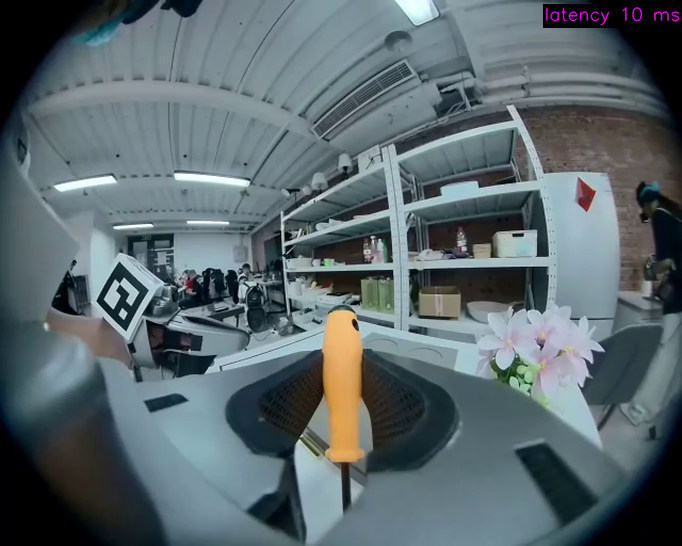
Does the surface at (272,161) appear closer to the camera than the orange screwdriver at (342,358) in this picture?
no
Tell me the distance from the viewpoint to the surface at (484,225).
1.17m
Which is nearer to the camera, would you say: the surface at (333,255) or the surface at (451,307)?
the surface at (451,307)
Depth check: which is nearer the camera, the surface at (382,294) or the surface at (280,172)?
the surface at (382,294)
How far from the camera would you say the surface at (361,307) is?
1.50m
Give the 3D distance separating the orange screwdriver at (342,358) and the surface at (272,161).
3.22m
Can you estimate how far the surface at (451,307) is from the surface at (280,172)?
3.39m
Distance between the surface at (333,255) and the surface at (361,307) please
1.35m
